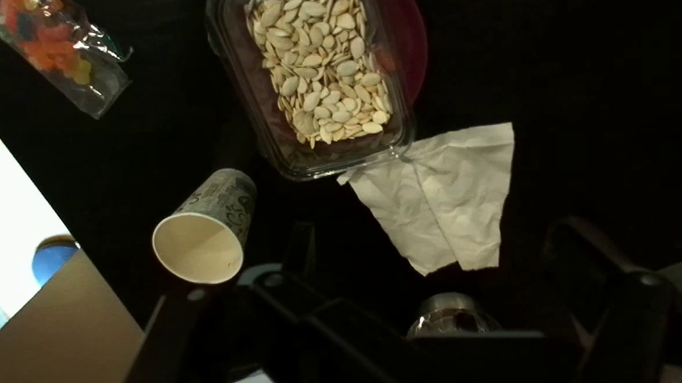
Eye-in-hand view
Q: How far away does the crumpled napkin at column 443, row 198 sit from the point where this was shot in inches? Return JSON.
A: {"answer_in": 19.3}
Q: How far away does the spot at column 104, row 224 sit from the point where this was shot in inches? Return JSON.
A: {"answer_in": 21.8}
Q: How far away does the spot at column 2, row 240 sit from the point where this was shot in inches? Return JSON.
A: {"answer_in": 60.4}
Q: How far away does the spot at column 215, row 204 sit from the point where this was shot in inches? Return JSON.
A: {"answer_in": 16.6}
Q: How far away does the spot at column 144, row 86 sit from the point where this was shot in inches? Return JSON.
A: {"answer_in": 17.8}
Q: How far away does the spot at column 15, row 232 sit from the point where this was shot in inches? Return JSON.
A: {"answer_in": 59.4}
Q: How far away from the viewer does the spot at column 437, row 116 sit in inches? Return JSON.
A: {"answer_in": 17.4}
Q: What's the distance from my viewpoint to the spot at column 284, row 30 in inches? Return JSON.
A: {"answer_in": 15.0}
